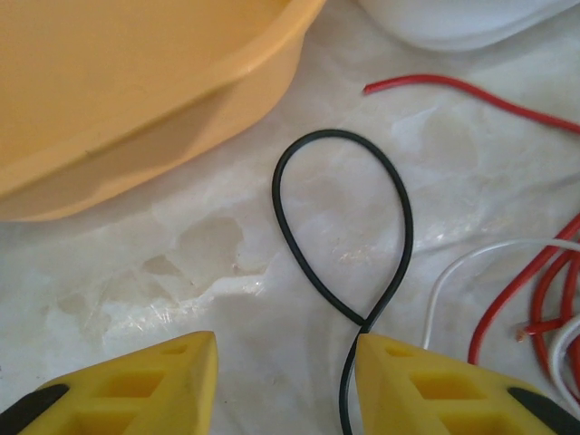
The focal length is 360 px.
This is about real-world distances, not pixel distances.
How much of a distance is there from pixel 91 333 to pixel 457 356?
138 mm

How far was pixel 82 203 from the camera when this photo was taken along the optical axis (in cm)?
11.8

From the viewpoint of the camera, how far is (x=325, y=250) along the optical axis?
0.447 ft

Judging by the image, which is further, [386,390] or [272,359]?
[272,359]

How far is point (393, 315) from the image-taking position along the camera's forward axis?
0.13m

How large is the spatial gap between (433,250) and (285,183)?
2.45 inches

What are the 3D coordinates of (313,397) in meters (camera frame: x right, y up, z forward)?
(0.011, -0.065, 0.131)

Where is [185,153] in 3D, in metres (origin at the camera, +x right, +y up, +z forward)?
(-0.033, 0.022, 0.118)

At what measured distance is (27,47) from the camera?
0.469 feet

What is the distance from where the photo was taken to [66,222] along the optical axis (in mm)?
139

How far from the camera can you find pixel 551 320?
13.0cm

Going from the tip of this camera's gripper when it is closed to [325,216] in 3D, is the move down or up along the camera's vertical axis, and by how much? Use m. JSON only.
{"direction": "up", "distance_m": 0.036}

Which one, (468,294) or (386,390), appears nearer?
(386,390)

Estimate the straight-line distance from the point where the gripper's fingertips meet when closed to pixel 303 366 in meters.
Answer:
0.04

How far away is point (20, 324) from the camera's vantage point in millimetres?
136

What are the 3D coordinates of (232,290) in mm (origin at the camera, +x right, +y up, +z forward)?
(-20, -27, 135)

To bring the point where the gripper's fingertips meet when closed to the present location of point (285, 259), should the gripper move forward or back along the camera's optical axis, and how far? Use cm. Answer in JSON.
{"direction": "forward", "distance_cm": 4.2}

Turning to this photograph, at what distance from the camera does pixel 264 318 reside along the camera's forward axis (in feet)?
0.44

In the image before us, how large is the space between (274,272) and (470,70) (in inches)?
4.43

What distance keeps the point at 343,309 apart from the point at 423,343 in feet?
0.10

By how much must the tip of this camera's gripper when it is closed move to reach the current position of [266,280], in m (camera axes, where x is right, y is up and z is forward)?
(-0.007, 0.012, 0.042)

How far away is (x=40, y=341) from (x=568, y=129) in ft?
0.72

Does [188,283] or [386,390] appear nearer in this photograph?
[386,390]

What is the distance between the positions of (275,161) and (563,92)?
0.386 feet

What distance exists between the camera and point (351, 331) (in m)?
0.13
